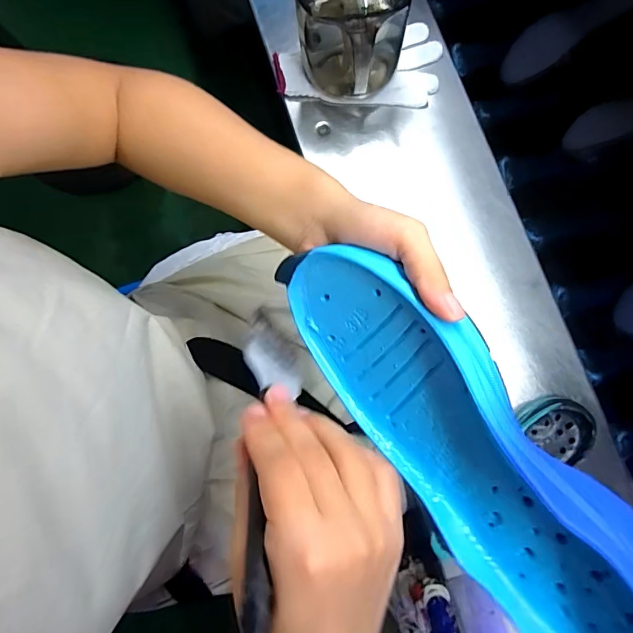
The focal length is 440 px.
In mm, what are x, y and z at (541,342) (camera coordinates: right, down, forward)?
(273, 30, 515)

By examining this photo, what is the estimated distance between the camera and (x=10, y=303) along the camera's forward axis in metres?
0.20

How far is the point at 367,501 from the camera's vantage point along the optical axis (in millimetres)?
207

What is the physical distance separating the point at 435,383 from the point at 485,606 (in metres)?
0.40

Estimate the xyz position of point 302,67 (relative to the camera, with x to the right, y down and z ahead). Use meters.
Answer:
(-0.017, -0.333, 0.562)

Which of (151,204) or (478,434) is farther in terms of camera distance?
(151,204)

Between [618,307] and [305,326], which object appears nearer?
[305,326]

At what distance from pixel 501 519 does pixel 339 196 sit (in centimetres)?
19.7

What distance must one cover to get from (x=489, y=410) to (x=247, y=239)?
1.462ft

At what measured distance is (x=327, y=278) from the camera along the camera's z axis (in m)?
0.26

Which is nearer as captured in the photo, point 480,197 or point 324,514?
point 324,514

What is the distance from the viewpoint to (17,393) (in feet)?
0.64

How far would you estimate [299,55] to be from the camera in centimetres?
56.0

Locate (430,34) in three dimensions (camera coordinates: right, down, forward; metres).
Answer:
(0.162, -0.396, 0.571)

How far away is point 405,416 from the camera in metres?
0.27

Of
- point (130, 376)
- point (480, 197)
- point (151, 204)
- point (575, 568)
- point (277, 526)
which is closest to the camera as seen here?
point (277, 526)

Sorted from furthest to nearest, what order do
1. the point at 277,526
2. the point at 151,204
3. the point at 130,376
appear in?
the point at 151,204 → the point at 130,376 → the point at 277,526

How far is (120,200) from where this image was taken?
1295mm

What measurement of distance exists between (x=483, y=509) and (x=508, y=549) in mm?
23

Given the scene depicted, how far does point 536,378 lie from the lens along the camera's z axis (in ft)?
1.66

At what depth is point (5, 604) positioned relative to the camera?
0.18 m

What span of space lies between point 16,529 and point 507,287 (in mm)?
502

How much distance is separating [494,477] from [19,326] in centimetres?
23.6
